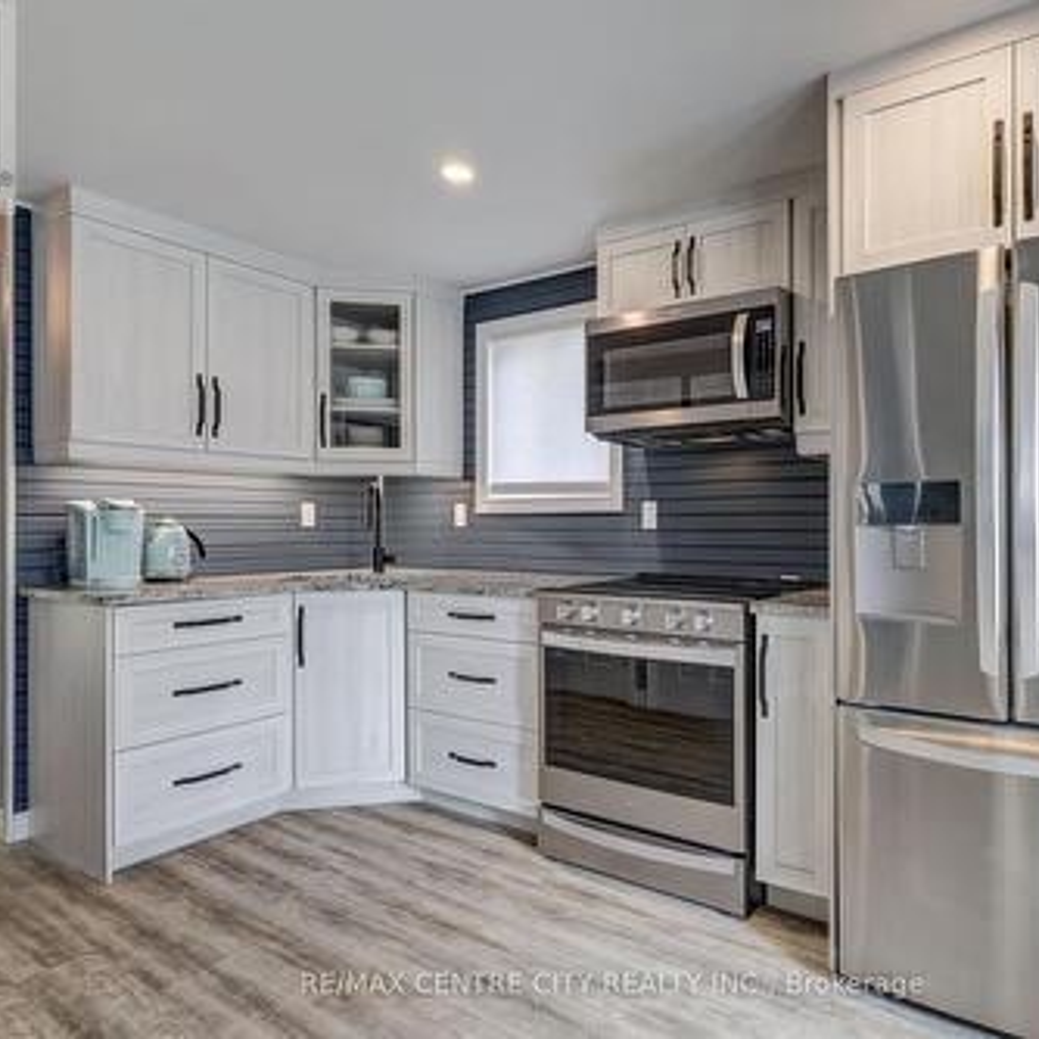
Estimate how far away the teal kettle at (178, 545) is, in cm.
334.7
